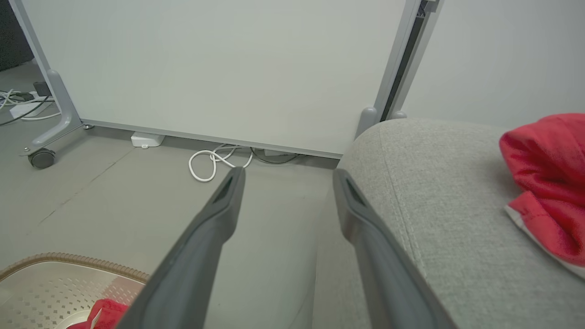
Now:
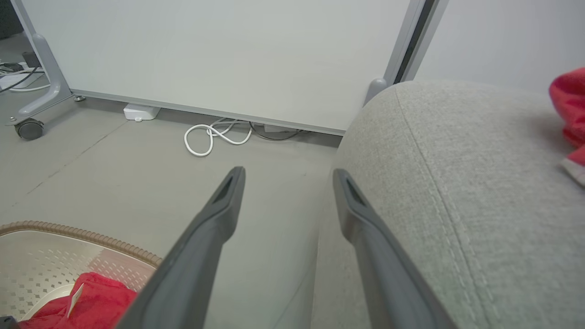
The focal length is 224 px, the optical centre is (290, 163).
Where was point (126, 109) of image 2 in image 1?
[133, 137]
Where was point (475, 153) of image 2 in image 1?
[438, 197]
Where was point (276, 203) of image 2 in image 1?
[277, 226]
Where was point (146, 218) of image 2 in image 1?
[154, 244]
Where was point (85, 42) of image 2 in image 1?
[96, 77]
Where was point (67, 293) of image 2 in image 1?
[84, 319]
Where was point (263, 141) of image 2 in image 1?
[264, 165]
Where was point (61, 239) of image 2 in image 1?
[80, 269]
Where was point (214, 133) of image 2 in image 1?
[217, 158]
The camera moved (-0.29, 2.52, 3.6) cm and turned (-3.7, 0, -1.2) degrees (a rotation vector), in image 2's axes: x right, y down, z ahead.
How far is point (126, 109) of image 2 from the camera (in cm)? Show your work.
Same point in image 1: (133, 137)
Lens distortion: small
With the camera's turn undone = (133, 137) rotated by (3.7, 0, 1.2) degrees = (132, 119)
Parallax in y = 119 − 109 = 10 px
Pixels from centre = 119 − 163 = -44 px
Depth = (focal length × move down − pixels from centre × move ahead) ÷ parallax = (224 × 2.52 − (-44) × 3.6) ÷ 10 = (564.48 − (-158.4)) ÷ 10 = 722.88 ÷ 10 = 72.3 cm
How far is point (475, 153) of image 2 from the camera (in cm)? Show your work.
Same point in image 1: (438, 197)
Lens distortion: too large to triangulate
Estimated depth ≈ 14.3 cm
